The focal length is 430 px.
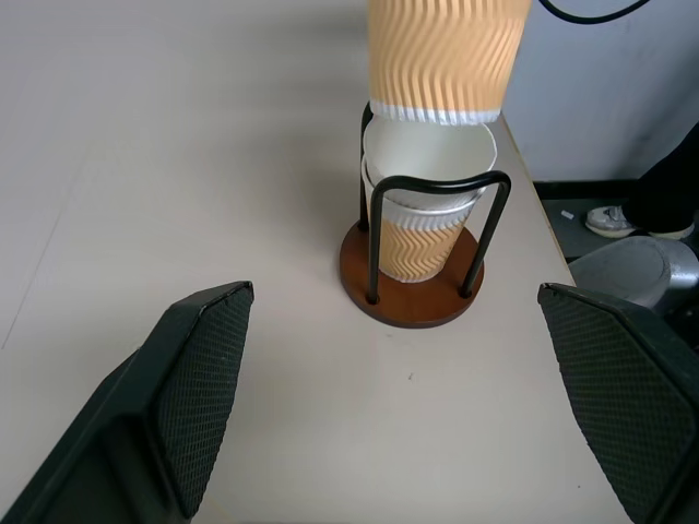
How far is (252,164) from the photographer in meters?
0.383

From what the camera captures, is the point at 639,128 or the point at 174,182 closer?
the point at 174,182

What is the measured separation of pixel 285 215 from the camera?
13.70 inches

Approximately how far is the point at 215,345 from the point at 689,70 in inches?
46.01

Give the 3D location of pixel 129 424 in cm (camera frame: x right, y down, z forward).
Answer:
(-3.0, 2.2, 5.8)

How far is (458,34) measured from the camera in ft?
0.517

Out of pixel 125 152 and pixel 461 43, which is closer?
pixel 461 43

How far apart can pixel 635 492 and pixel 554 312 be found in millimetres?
39

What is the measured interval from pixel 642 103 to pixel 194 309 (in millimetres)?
1164

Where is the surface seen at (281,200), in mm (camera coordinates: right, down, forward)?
(-56, -53, 357)

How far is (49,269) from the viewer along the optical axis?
0.325m

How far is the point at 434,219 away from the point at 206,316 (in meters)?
0.174

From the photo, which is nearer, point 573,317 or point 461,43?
point 573,317

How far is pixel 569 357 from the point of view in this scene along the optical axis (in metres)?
0.090

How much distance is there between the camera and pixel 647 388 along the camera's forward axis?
67 mm

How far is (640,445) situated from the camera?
0.224ft

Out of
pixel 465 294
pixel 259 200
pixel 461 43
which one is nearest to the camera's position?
pixel 461 43

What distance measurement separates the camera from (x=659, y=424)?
0.211 ft

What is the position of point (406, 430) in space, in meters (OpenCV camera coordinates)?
(0.034, 0.100, 0.255)

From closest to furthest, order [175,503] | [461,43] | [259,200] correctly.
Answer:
[175,503]
[461,43]
[259,200]

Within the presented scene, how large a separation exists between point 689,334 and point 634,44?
28.50 inches

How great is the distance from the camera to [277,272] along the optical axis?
0.319m

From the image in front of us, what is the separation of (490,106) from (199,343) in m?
0.161
